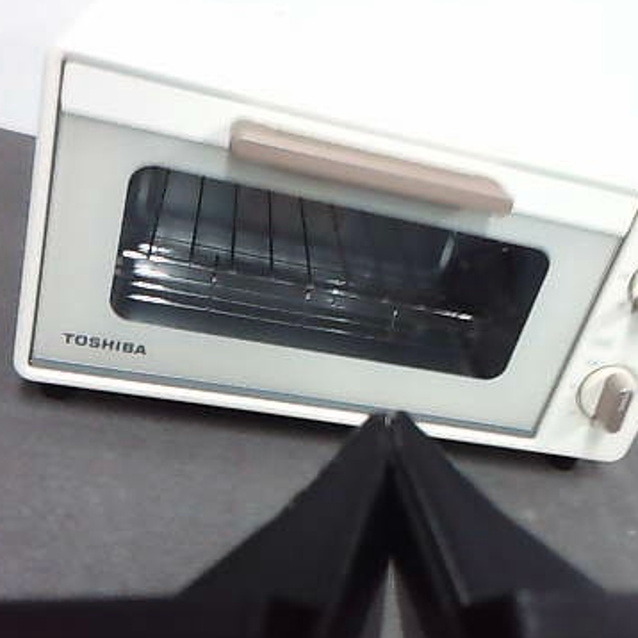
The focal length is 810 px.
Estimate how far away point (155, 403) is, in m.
0.471
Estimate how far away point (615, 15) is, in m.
0.764
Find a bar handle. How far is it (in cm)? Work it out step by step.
Position in the image: (261, 145)
Endpoints: (229, 136), (512, 203)
Size in the image = sqrt((512 - 229)^2 + (203 - 136)^2) = 291 px
Actual size ≈ 13.5 cm
Distance = focal length * actual size / size in the image = 810 * 13.5 / 291 = 37.6 cm
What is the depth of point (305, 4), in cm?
73.5
